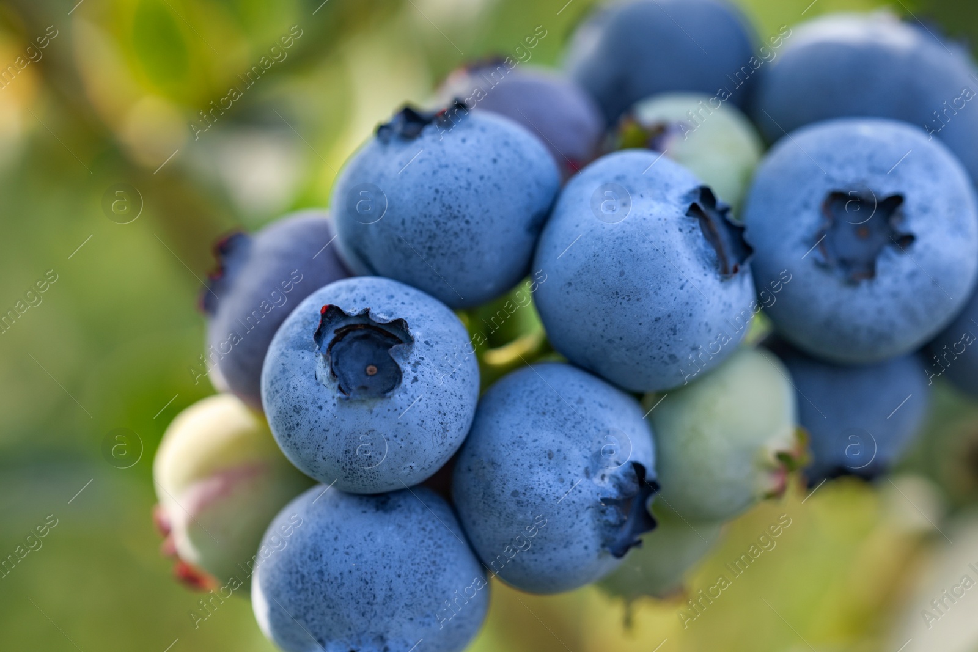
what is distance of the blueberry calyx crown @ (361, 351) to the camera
6.4 cm
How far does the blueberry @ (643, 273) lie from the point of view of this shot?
6.8 cm
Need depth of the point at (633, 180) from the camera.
7.0 cm
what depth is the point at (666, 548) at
7.8 cm
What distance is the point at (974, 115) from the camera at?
8.6 cm
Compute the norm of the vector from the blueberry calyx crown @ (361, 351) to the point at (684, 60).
4.7 cm
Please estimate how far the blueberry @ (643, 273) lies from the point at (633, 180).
0.7 cm
